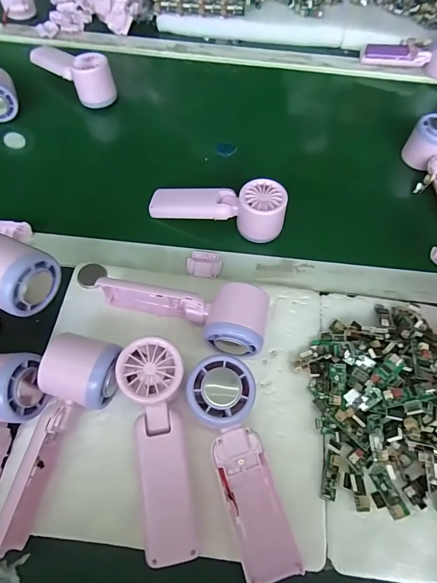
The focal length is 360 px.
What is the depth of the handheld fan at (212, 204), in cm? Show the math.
Endpoints: (154, 192), (283, 224)
Actual span ≈ 16.5 cm
Span in pixels = sqrt((283 - 154)^2 + (224 - 192)^2) = 133 px
Depth = focal length * actual span / span in pixels = 360 * 16.5 / 133 = 44.7 cm
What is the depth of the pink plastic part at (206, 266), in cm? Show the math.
Endpoints: (186, 264), (221, 264)
Actual span ≈ 4.1 cm
Span in pixels = 221 - 186 = 35 px
Depth = focal length * actual span / span in pixels = 360 * 4.1 / 35 = 42.2 cm
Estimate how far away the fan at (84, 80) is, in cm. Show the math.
Endpoints: (40, 46), (111, 105)
Actual span ≈ 13.6 cm
Span in pixels = sqrt((111 - 40)^2 + (105 - 46)^2) = 92 px
Depth = focal length * actual span / span in pixels = 360 * 13.6 / 92 = 53.2 cm
